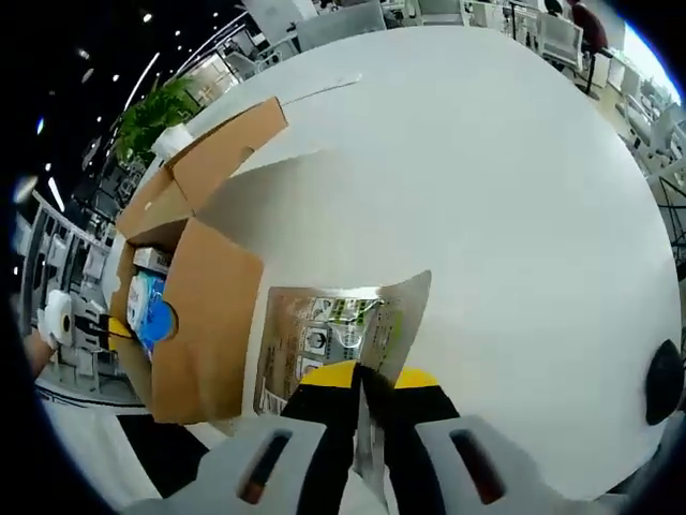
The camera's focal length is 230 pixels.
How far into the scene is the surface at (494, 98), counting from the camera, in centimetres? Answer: approximately 20.6cm
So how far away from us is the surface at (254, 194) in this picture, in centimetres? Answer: approximately 25.7cm
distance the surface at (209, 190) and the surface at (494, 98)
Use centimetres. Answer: approximately 34.7cm
